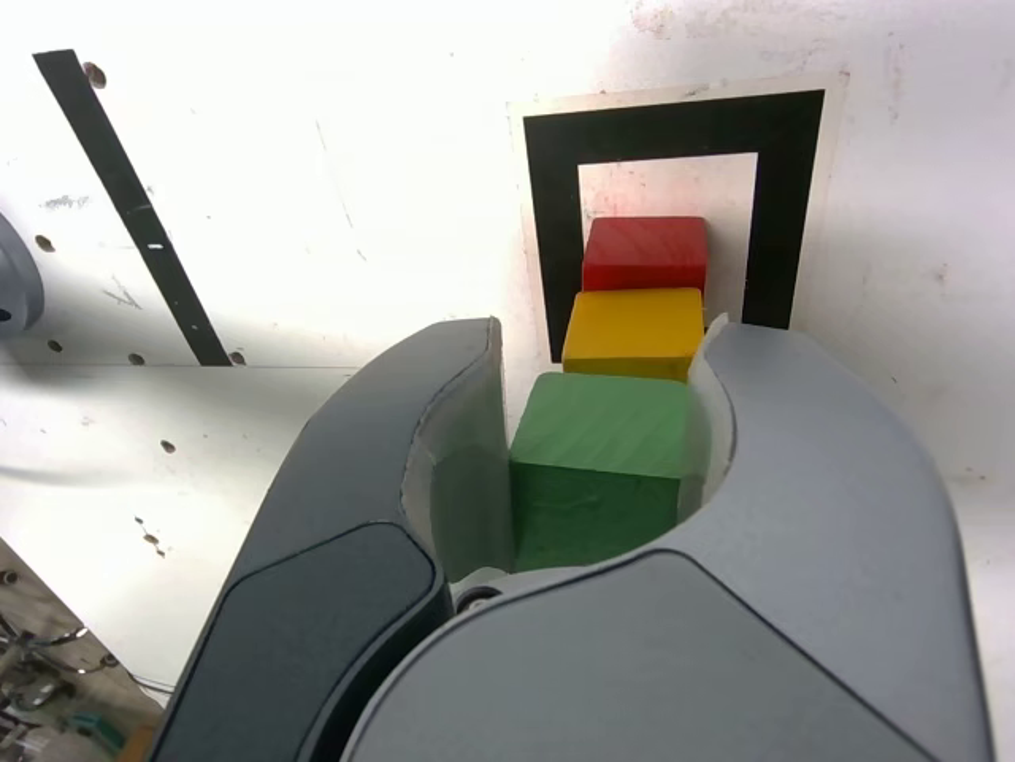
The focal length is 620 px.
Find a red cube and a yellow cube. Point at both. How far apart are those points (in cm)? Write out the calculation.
Red cube: pixel (631, 253), depth ≈ 21.2 cm
Yellow cube: pixel (646, 332), depth ≈ 18.6 cm
Offset in the image plane ≈ 2.9 cm
Depth offset = 21.2 - 18.6 = 2.6 cm
Distance = √(offset in the image plane² + depth offset²) = √(2.9² + 2.6²) = 3.9 cm
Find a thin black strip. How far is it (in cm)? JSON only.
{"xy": [65, 78], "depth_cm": 24.4}
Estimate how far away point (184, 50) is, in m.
0.227
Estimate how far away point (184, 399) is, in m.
0.347
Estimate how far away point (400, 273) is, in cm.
26.7
